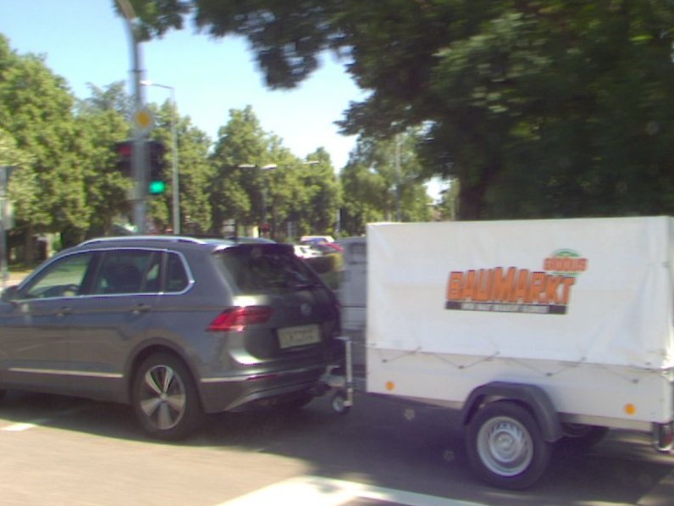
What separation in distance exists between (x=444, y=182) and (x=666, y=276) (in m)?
10.5

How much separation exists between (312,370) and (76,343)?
7.36ft

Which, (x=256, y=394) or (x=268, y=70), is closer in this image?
(x=256, y=394)

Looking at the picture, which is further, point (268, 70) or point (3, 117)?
point (3, 117)

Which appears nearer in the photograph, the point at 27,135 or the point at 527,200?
the point at 527,200

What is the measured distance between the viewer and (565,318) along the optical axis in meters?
5.28

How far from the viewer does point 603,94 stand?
11.7m

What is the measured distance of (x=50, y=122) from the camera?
2283 inches

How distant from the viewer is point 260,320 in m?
6.35

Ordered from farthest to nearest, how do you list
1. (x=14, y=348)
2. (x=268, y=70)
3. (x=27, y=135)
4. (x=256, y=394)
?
(x=27, y=135) → (x=268, y=70) → (x=14, y=348) → (x=256, y=394)

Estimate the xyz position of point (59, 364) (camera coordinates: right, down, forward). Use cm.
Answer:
(-248, 96, 744)

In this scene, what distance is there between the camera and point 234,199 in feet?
262

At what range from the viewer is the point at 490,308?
18.2 ft

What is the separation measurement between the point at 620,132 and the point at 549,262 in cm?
672

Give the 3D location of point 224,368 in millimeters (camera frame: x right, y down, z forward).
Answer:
(-865, 853, 6397)

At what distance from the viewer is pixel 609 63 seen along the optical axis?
11850mm

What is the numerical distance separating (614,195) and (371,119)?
83.9 feet

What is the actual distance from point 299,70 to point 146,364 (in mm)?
6780

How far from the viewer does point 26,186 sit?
50020 millimetres

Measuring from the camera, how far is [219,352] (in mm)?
6418

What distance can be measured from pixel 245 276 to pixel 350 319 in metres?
1.08

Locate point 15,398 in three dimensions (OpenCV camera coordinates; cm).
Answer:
(-310, 134, 801)

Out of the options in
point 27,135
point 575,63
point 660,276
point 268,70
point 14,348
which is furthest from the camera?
point 27,135
